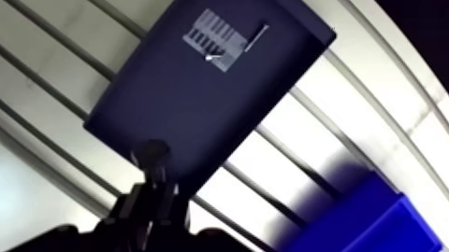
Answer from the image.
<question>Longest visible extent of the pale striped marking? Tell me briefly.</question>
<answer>It's 0.050 m long.</answer>
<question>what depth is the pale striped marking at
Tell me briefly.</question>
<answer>Roughly 0.306 m.</answer>
